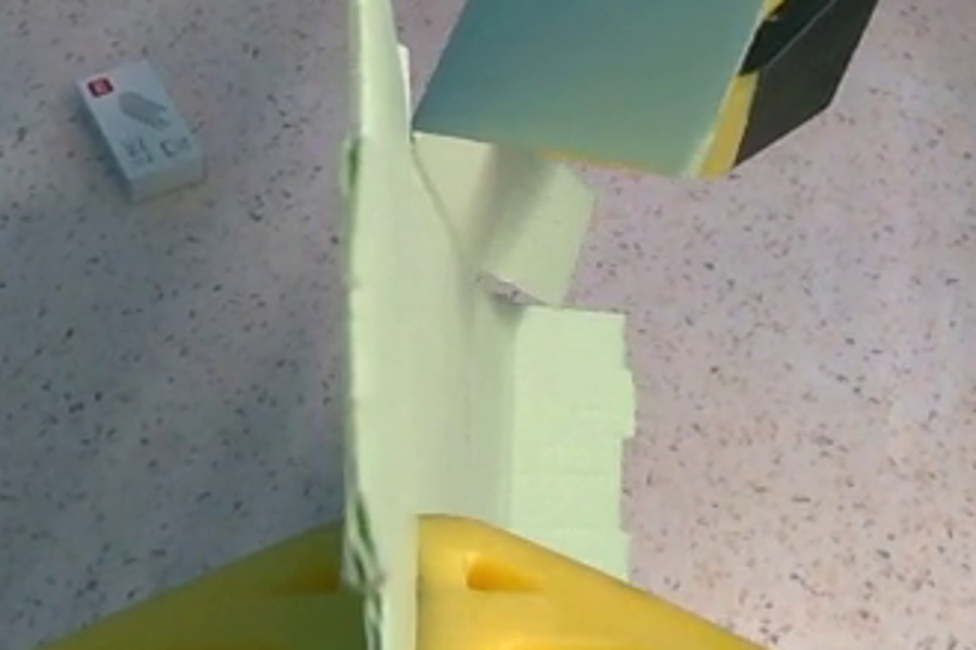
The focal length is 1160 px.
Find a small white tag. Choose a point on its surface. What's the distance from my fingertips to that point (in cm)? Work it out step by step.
Where the fingertips would meet: pixel (401, 583), depth ≈ 9.3 cm
Small white tag: pixel (140, 129), depth ≈ 43.3 cm
Ahead = object depth - fingertip depth = 43.3 - 9.3 = 34.0 cm
Right of the fingertips ≈ -9.3 cm
Down from the fingertips ≈ -4.5 cm
Distance = √(ahead² + right² + down²) = √(34.0² + (-9.3)² + (-4.5)²) = 35.5 cm
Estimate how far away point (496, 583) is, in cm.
8.0
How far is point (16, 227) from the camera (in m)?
0.417
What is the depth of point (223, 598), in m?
0.076
